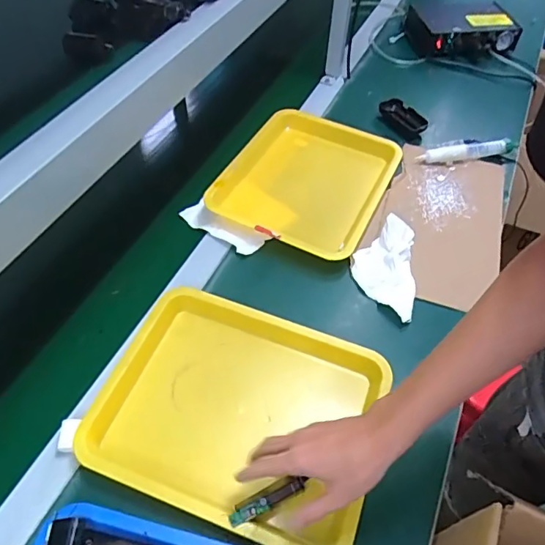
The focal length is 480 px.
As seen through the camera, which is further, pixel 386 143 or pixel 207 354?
pixel 386 143

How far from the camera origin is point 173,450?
58.3cm

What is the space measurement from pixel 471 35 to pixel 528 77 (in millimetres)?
167

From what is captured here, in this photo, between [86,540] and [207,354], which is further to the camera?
[207,354]

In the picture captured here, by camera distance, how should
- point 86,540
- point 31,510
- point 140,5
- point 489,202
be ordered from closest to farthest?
1. point 86,540
2. point 31,510
3. point 140,5
4. point 489,202

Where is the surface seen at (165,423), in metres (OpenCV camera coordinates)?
(-0.133, 0.188, 0.602)

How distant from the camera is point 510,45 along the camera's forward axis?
118.0 cm

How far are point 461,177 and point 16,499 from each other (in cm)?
85.7

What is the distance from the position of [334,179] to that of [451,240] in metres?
0.269

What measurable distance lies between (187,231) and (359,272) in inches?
11.76

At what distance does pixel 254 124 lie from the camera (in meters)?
1.097

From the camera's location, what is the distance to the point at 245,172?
0.864m

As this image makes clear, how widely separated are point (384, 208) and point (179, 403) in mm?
480

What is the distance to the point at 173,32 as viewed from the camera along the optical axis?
602 millimetres

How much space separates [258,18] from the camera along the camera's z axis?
28.19 inches

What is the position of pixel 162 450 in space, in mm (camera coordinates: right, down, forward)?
(-132, 214, 581)

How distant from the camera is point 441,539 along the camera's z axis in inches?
20.70

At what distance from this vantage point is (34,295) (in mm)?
920

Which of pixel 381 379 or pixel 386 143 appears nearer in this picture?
pixel 381 379

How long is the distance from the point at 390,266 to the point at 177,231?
1.179 feet

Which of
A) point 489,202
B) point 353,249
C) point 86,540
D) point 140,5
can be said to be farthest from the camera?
point 489,202

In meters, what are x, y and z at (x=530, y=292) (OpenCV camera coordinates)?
(0.221, 0.017, 0.413)

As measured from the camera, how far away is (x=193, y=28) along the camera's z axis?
60.1 centimetres
